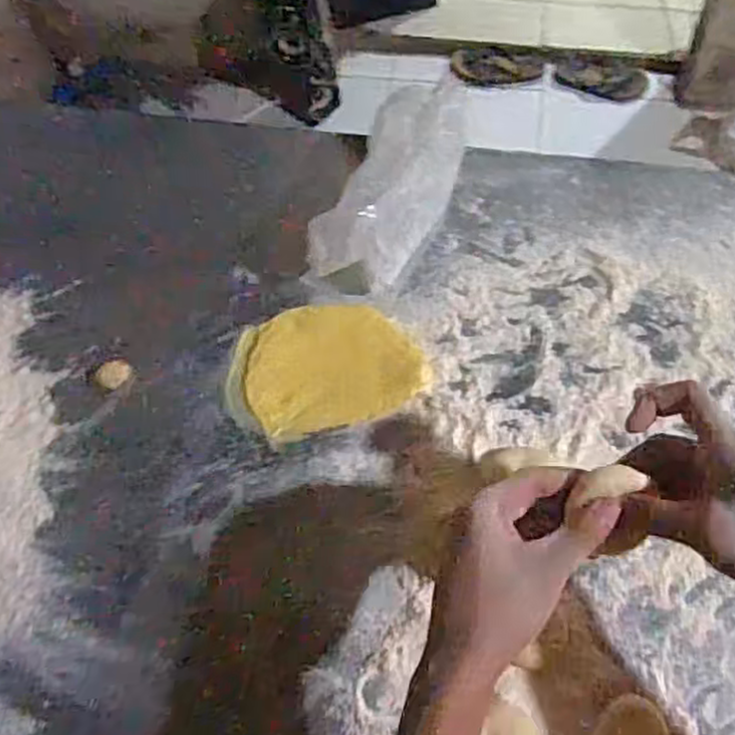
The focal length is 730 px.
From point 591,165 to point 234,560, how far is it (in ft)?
1.538

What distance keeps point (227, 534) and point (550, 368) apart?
0.281 metres

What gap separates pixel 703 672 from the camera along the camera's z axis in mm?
473

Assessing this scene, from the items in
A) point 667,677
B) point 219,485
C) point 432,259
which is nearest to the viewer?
point 667,677

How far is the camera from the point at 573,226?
2.078ft

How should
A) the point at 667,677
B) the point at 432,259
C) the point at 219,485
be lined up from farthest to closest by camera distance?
the point at 432,259 > the point at 219,485 > the point at 667,677

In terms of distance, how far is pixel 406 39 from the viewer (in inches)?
81.04

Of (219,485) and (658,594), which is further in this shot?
(219,485)

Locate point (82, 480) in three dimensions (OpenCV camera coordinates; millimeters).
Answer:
(-207, 86, 586)

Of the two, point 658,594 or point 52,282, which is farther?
point 52,282

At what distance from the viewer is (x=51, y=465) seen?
59.4 centimetres

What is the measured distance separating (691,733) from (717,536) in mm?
183

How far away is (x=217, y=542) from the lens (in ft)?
1.837

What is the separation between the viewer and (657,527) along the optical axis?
387mm

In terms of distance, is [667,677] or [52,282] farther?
[52,282]

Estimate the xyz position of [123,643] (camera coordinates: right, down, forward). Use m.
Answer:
(-0.164, 0.195, 0.540)

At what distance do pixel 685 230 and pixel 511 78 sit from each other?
1.431 meters

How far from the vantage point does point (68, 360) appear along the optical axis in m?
0.637

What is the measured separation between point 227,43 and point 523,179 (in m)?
1.212

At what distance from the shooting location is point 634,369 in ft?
1.884

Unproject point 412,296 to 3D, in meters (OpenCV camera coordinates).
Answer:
(0.045, -0.061, 0.631)

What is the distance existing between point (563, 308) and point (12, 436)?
0.448 m

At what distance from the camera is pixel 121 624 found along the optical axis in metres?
0.544
